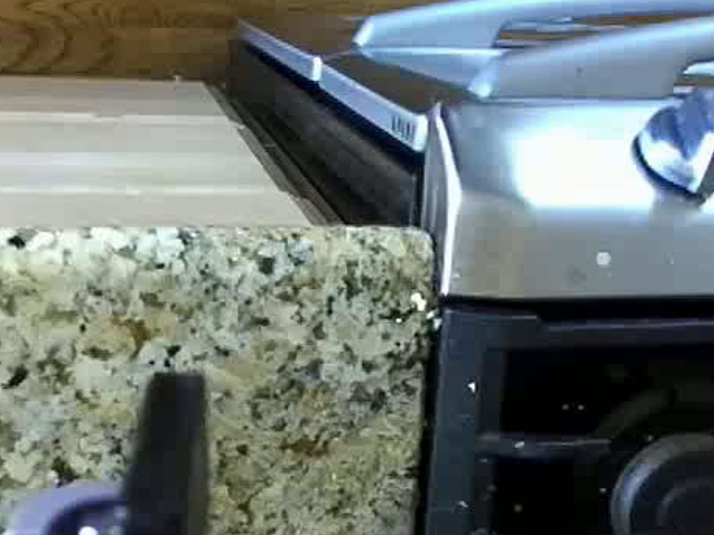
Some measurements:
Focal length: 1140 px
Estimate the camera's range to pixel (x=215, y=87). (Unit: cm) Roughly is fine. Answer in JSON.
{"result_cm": 145}
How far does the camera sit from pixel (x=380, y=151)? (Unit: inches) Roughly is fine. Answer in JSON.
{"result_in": 29}
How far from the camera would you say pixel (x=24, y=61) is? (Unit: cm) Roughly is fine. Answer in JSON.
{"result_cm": 144}
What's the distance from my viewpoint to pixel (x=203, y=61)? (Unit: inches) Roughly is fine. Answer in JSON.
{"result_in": 58}
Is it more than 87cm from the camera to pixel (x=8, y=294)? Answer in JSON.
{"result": false}
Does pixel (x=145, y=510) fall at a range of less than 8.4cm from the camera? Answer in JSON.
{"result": false}
